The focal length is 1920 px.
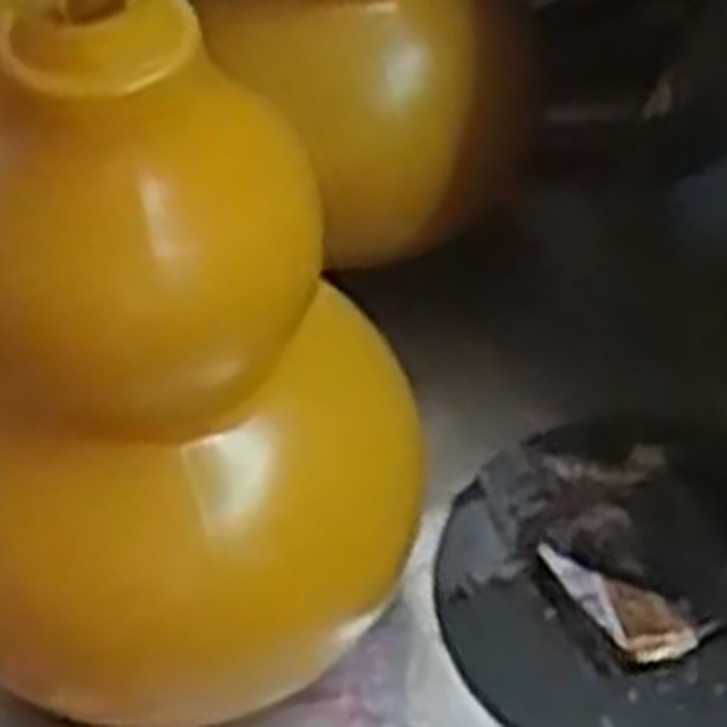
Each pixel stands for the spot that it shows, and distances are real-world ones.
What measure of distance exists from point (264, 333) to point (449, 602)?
10.5cm

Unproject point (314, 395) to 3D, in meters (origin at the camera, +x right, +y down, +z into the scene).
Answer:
(-0.009, 0.006, 0.365)

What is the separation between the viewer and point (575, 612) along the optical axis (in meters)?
0.42

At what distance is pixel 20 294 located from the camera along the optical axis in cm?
35.4

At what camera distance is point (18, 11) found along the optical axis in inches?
12.21

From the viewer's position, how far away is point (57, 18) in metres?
0.31

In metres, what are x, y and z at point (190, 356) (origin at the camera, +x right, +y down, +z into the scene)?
(-0.030, -0.001, 0.340)

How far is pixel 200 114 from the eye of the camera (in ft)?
1.04

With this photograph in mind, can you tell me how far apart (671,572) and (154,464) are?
0.13 meters

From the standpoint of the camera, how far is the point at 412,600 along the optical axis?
425 mm

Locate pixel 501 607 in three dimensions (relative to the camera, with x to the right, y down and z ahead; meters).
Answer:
(0.030, 0.053, 0.423)

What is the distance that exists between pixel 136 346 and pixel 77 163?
0.04 meters

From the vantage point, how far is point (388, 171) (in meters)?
0.47

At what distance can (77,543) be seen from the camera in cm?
37.2

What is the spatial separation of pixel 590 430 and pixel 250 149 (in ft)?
0.51

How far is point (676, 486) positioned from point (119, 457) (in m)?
0.14

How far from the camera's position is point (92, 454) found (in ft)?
1.18
